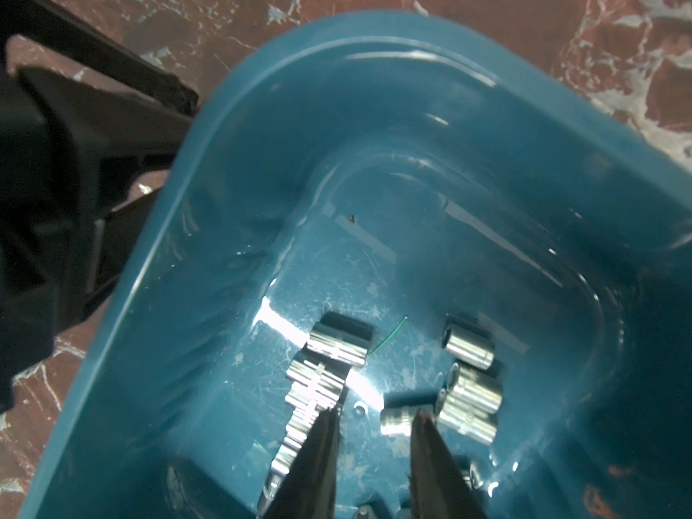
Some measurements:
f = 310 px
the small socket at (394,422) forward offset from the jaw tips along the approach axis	27 mm
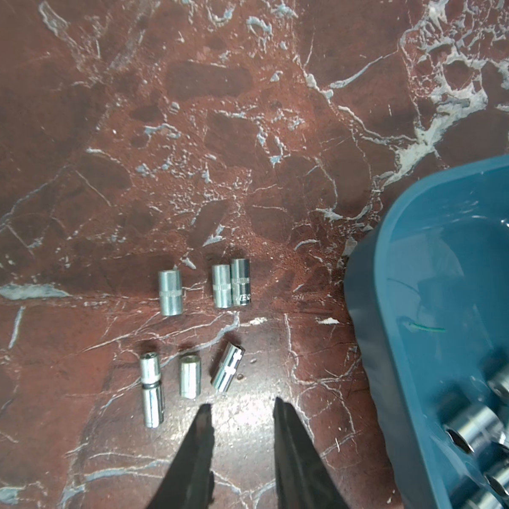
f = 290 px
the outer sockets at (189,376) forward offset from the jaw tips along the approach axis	53 mm
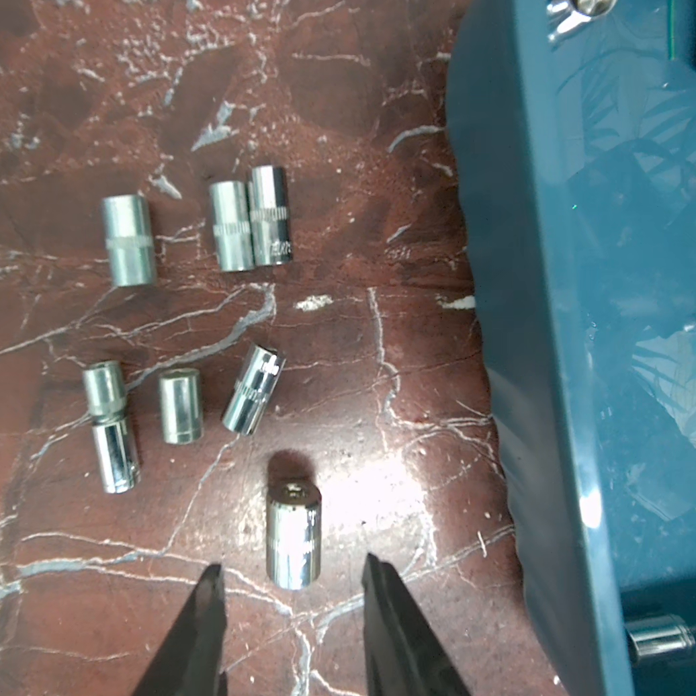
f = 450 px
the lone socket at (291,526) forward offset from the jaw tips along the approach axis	33 mm
